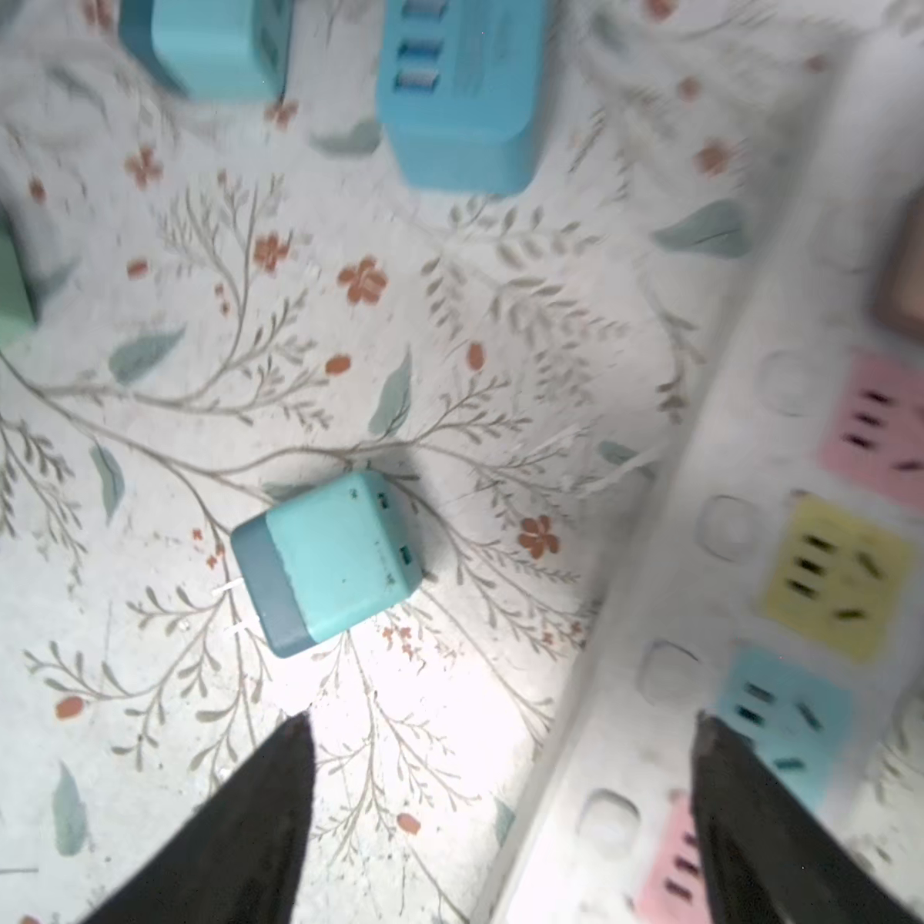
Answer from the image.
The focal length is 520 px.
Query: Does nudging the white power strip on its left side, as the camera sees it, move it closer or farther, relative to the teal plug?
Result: Farther
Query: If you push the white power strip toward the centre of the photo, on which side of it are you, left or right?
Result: Right
